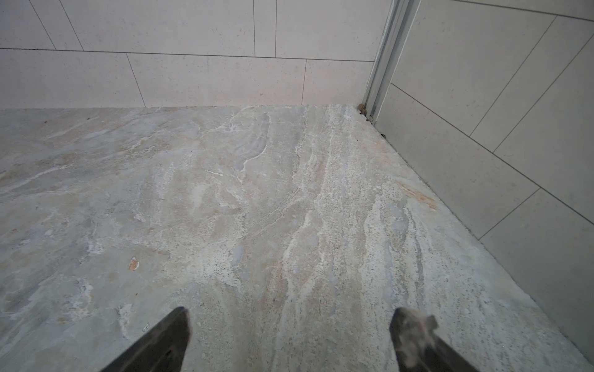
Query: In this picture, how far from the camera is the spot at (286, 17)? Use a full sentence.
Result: The range from the camera to the spot at (286, 17) is 35.6 centimetres.
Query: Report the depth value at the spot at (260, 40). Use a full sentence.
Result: Seen from the camera, the spot at (260, 40) lies at a depth of 37.0 centimetres.
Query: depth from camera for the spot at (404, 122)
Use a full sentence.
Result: From the lens, the spot at (404, 122) is about 39.6 centimetres away.
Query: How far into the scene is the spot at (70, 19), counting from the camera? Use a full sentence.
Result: The range from the camera to the spot at (70, 19) is 31.2 centimetres.
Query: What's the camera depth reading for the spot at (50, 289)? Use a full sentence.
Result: From the look of it, the spot at (50, 289) is 16.4 centimetres from the camera.
